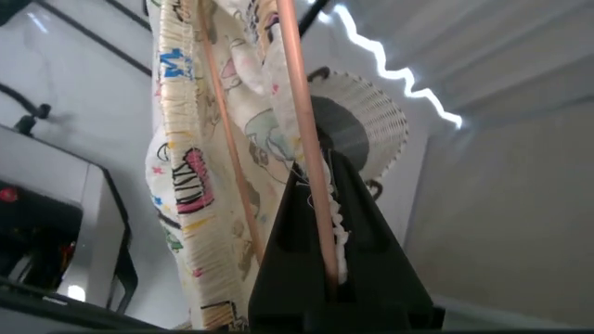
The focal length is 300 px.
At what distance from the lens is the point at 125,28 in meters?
1.013

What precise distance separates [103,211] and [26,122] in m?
0.278

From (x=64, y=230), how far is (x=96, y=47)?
0.644 metres

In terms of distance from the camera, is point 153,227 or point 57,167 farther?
point 153,227

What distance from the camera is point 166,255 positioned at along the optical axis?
96.5 cm

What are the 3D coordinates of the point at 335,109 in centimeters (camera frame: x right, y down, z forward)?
(13.1, -19.0, 97.2)

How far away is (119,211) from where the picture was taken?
0.698m

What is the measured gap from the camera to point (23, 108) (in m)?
0.847

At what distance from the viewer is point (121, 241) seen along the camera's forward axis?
2.263 ft

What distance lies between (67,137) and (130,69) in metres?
0.299

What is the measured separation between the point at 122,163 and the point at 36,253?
0.388 meters

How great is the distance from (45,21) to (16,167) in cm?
57.4

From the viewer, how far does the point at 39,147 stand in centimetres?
63.6

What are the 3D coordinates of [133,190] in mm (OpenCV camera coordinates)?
(-518, 72, 947)

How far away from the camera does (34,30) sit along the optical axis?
89.4 centimetres

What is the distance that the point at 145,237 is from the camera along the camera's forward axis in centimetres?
94.2

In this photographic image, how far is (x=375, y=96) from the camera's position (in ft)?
2.882

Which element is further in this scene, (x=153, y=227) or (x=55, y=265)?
(x=153, y=227)

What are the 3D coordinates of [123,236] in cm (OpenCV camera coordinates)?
(-40.6, 16.1, 70.0)

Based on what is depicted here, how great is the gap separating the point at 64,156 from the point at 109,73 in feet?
1.436
